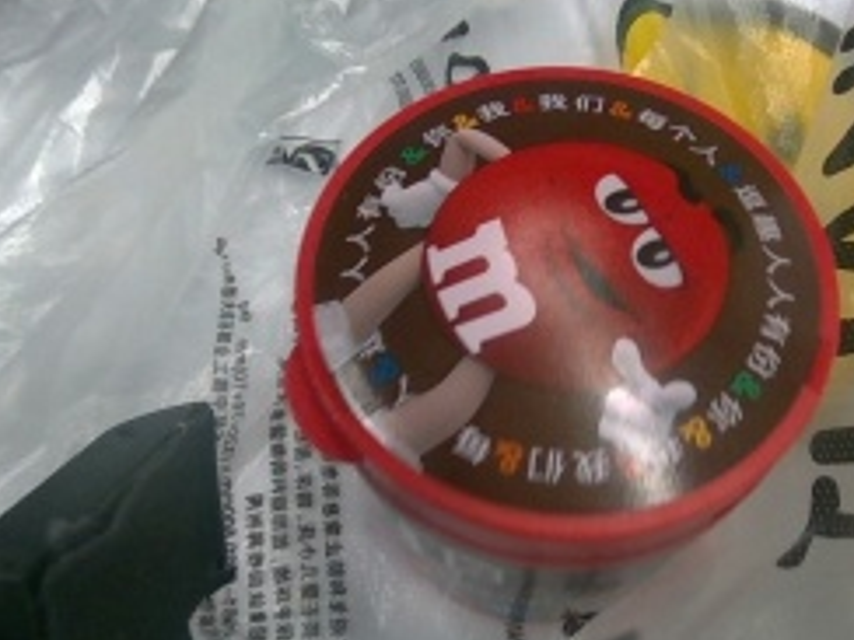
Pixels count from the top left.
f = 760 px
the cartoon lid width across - 6.1 centimeters
